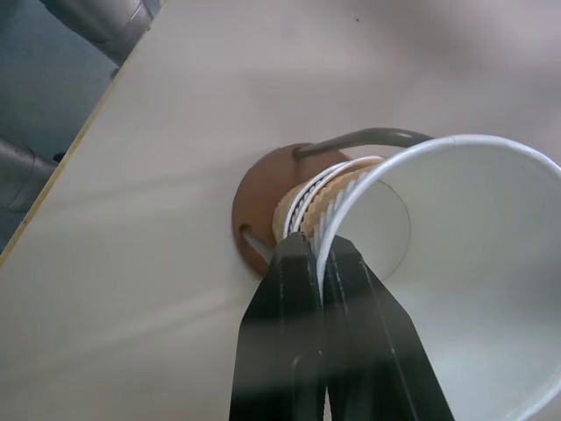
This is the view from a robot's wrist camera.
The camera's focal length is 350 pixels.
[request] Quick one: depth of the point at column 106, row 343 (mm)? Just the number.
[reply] 223
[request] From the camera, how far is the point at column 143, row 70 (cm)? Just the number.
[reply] 21.9
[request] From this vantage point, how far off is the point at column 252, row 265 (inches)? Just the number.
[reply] 9.5
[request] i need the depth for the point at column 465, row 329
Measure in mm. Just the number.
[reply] 106
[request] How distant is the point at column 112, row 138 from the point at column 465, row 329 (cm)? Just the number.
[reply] 21.3
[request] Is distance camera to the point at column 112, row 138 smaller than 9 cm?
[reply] No.
